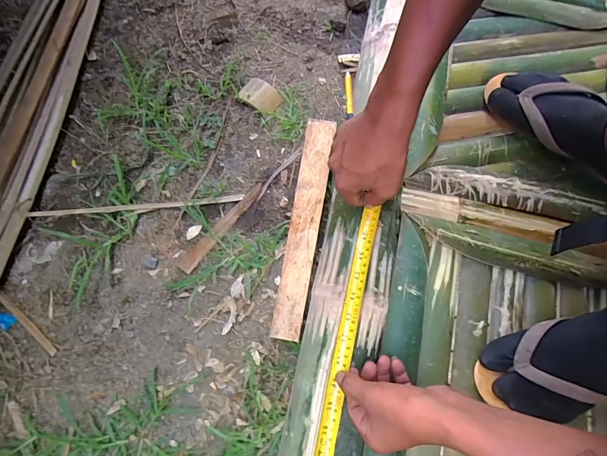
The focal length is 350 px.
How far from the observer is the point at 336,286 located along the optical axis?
0.441 metres

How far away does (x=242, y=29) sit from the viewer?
2.201 feet

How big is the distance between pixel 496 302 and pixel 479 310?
0.029 m

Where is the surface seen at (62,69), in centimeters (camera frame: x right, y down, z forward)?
(-41.9, -27.6, 61.4)

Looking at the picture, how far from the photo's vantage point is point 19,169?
57.4 centimetres

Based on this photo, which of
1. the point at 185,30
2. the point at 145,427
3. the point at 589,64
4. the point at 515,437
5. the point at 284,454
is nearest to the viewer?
the point at 515,437

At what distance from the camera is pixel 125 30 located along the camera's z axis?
0.678 meters

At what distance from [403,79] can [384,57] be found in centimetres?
27.2

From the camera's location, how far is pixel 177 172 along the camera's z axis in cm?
60.1

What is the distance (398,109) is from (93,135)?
0.555 meters

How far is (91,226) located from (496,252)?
0.616 meters

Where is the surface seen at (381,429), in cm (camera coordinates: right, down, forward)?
(7.5, 19.4, 34.0)

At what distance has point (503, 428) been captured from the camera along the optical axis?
29.2 centimetres

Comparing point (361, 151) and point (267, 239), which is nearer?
point (361, 151)

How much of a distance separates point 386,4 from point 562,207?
40.5cm

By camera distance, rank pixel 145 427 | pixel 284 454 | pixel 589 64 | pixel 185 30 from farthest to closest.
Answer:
1. pixel 185 30
2. pixel 589 64
3. pixel 145 427
4. pixel 284 454

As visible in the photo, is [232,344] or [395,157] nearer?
[395,157]

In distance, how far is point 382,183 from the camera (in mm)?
370

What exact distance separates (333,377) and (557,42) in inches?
25.56

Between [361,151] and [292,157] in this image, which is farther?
[292,157]

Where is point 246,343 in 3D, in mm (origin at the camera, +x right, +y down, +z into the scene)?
(-86, 172, 527)

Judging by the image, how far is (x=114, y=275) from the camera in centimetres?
55.1

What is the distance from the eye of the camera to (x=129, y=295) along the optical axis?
54.3 centimetres
